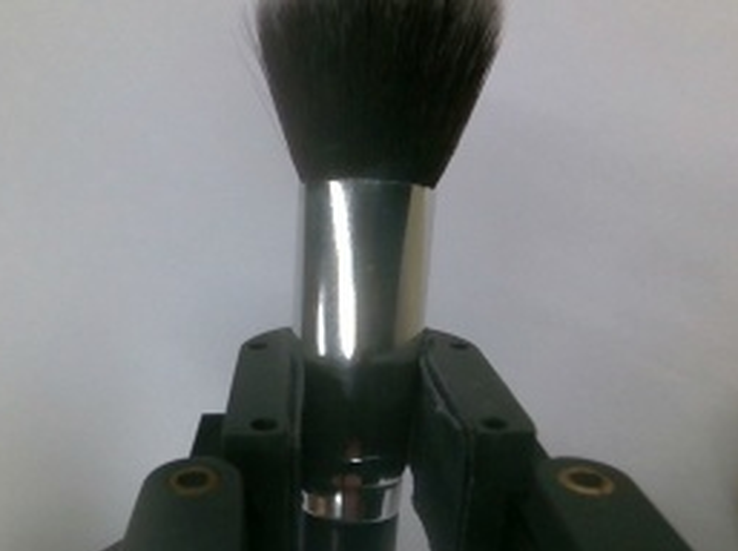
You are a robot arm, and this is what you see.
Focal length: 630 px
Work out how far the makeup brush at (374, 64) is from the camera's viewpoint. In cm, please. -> About 7.1 centimetres
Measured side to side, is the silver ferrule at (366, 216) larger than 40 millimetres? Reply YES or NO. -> NO
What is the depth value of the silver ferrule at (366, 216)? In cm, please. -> About 7.7 centimetres
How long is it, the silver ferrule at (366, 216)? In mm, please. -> About 43 millimetres
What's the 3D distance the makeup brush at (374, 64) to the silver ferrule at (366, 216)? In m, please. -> About 0.017 metres
